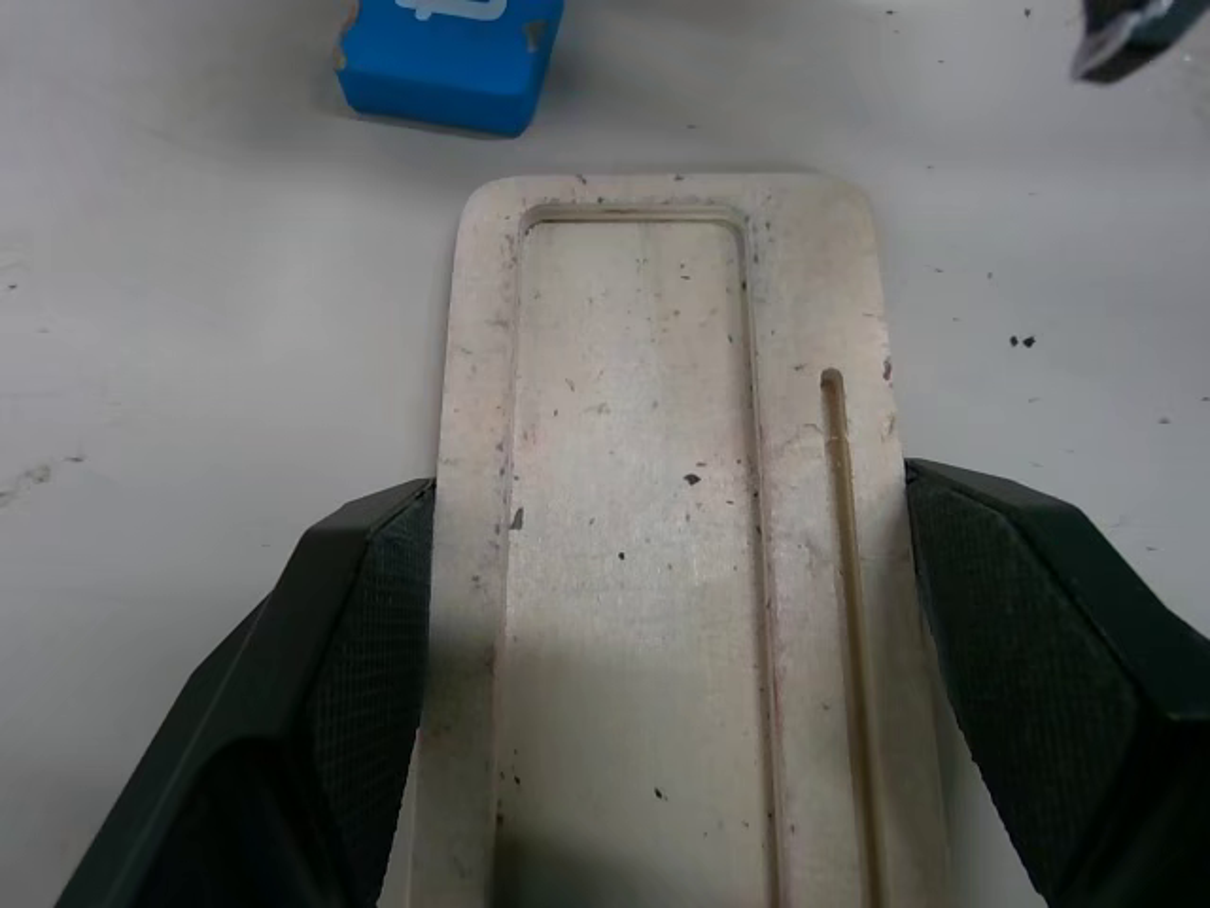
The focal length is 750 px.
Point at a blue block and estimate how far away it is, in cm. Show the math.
Location: (435, 61)
Edges: (337, 68), (545, 68)
Size in pixels = 545 - 337 = 208 px
True size ≈ 3.1 cm
Depth = focal length · true size / size in pixels = 750 · 3.1 / 208 = 11.2 cm
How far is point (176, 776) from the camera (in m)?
0.057
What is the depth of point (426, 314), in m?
0.104
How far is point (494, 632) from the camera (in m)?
0.091
